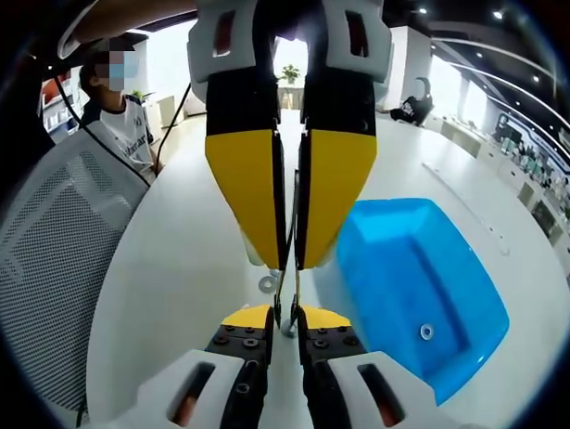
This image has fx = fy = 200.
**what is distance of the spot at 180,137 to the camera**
roughly 107.8in

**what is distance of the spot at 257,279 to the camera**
roughly 6.4in

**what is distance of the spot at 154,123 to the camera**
roughly 102.7in

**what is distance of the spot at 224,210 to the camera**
roughly 9.1in

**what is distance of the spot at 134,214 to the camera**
roughly 8.7in

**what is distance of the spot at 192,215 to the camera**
roughly 8.7in

